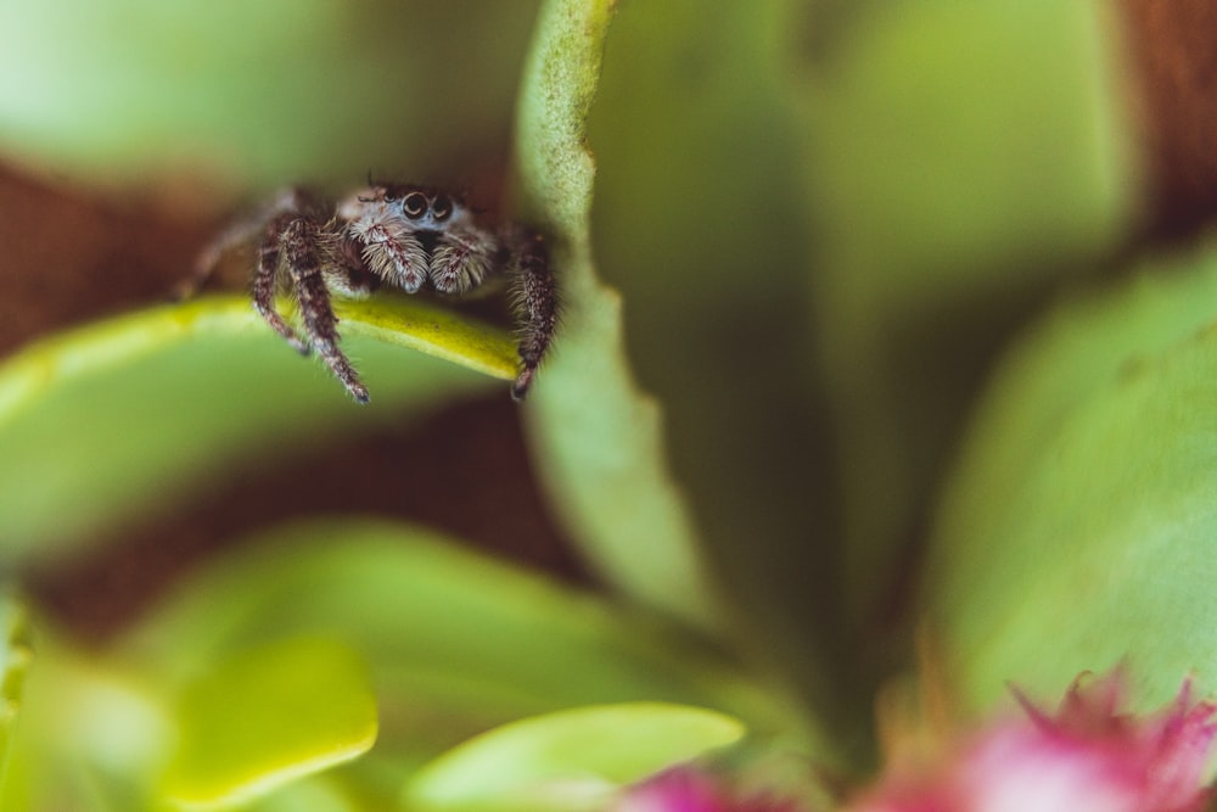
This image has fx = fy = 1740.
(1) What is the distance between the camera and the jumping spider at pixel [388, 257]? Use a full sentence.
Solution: In camera coordinates, the jumping spider at pixel [388, 257] has a depth of 65 mm.
